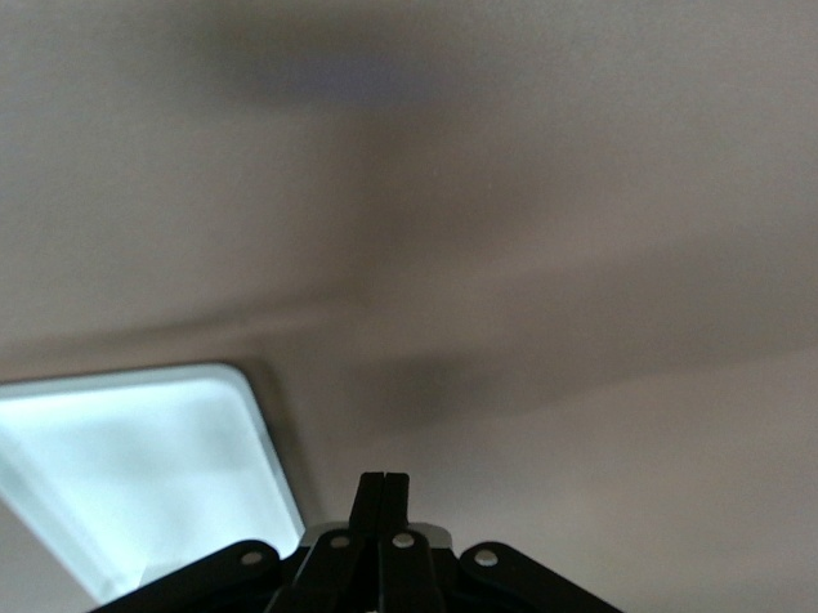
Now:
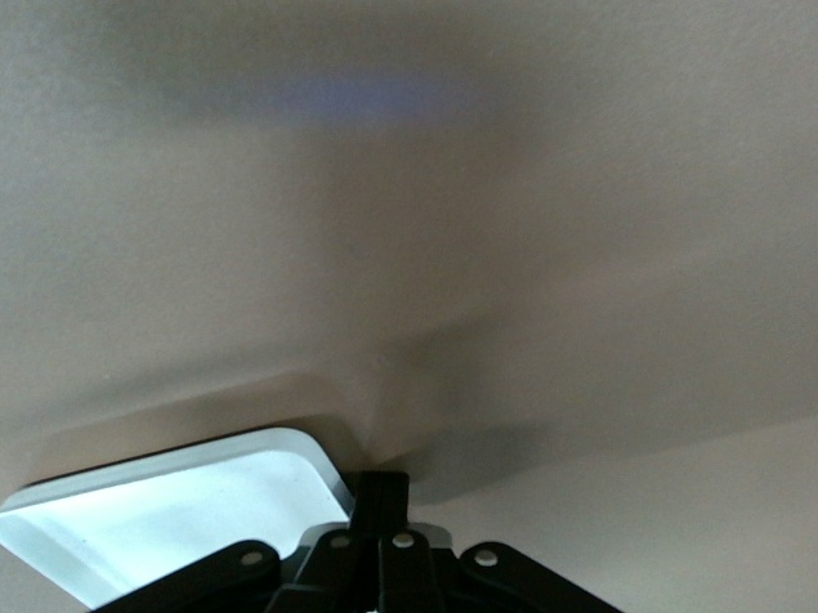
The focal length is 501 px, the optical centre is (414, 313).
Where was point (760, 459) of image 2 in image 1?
[536, 424]
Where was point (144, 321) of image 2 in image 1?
[48, 278]
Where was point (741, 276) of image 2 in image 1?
[498, 281]
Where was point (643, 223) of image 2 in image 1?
[422, 237]
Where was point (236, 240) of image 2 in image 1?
[122, 223]
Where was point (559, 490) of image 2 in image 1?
[385, 440]
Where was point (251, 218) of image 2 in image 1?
[134, 208]
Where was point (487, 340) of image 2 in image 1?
[317, 314]
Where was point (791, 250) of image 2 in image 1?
[530, 266]
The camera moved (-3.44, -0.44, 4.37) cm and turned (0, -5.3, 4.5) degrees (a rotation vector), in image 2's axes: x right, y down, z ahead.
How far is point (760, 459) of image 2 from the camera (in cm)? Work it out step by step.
In image 1: (536, 424)
Lens distortion: small
Without the rotation = (536, 424) rotated by (0, 5.3, -4.5) degrees = (595, 415)
Parallax in x = 595 - 760 = -165 px
Pixels from centre = 595 - 414 = 181 px
Depth = (focal length * move right - pixels from centre * move ahead) / parallax = (501 * (-3.44) - 181 * 4.37) / (-165) = (-1723.44 - 790.97) / (-165) = -2514.41 / (-165) = 15.2 cm
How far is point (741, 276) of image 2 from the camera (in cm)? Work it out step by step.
In image 1: (498, 281)
Lens distortion: small
Without the rotation = (498, 281) rotated by (0, 5.3, -4.5) degrees = (544, 272)
Parallax in x = 544 - 741 = -197 px
Pixels from centre = 544 - 414 = 130 px
Depth = (focal length * move right - pixels from centre * move ahead) / parallax = (501 * (-3.44) - 130 * 4.37) / (-197) = (-1723.44 - 568.1) / (-197) = -2291.54 / (-197) = 11.6 cm
